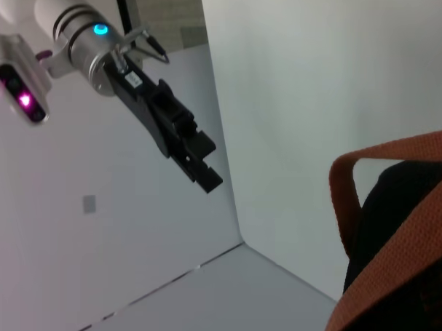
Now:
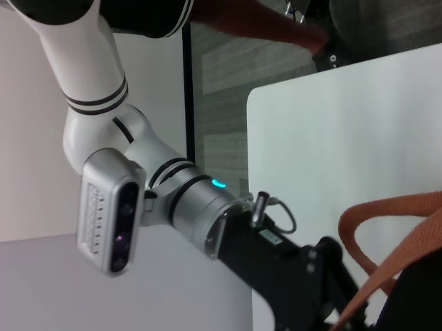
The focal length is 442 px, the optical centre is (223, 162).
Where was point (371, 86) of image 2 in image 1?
out of view
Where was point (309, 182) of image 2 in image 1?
out of view
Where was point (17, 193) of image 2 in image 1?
out of view
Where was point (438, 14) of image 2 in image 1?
out of view
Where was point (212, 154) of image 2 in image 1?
[145, 7]
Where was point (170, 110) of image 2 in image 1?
out of view
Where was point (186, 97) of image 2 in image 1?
out of view
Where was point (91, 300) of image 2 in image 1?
[82, 139]
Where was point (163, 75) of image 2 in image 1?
out of view
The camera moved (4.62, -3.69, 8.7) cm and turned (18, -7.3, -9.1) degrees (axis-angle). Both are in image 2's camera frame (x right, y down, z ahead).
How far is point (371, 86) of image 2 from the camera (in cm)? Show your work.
In image 1: out of view, so can't triangulate
Depth ≈ 45.8 cm
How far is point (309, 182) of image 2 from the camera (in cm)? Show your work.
In image 1: out of view, so can't triangulate
Depth ≈ 56.3 cm
